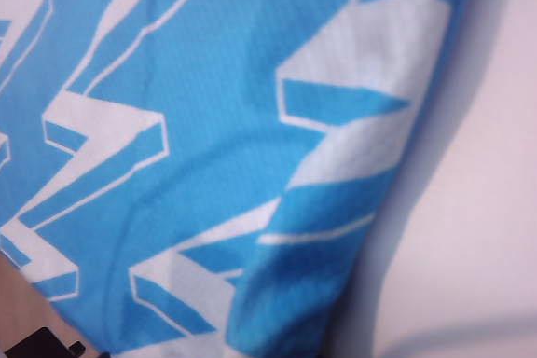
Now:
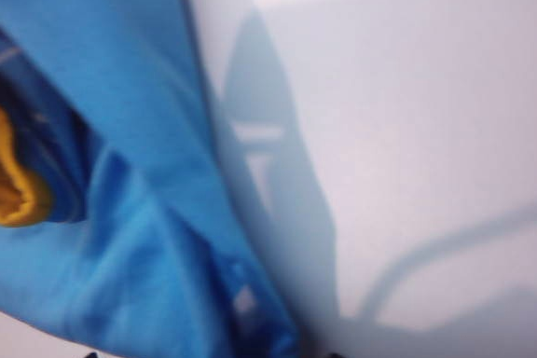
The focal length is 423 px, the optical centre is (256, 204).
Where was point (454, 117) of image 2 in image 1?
out of view
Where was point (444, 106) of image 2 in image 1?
out of view
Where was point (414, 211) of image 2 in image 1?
out of view
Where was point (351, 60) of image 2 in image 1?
out of view
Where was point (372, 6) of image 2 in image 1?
out of view
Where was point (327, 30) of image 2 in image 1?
out of view
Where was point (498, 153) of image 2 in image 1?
out of view
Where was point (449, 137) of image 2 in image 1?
out of view
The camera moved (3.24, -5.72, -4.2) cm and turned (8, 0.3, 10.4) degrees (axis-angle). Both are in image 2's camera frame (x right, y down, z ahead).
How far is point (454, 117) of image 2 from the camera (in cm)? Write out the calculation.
In image 1: out of view, so can't triangulate
Depth: about 8.5 cm
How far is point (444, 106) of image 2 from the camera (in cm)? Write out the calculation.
In image 1: out of view, so can't triangulate
Depth: about 8.5 cm
